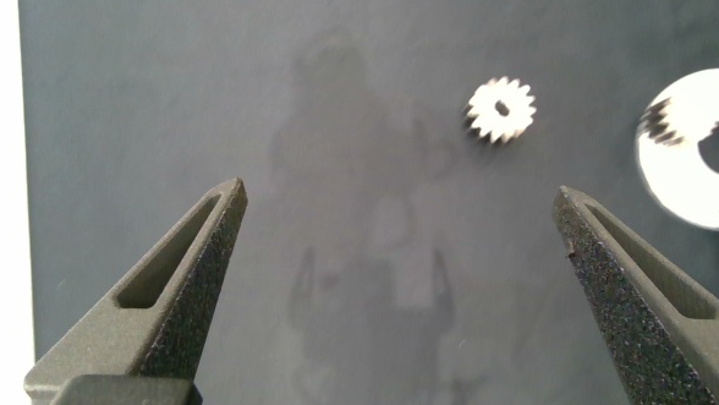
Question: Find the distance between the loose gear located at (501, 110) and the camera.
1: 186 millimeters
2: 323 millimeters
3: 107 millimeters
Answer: 2: 323 millimeters

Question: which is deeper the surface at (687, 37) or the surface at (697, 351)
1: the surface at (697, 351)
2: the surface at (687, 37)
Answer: 2: the surface at (687, 37)

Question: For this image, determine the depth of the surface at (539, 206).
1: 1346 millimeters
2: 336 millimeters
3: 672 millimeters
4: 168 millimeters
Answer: 2: 336 millimeters

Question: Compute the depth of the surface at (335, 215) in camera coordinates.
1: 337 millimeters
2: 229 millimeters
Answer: 1: 337 millimeters

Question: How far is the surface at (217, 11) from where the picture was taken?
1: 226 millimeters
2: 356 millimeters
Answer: 2: 356 millimeters

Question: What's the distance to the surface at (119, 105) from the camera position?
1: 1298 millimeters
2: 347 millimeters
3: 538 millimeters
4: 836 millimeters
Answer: 2: 347 millimeters

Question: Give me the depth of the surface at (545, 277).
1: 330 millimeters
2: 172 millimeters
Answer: 1: 330 millimeters

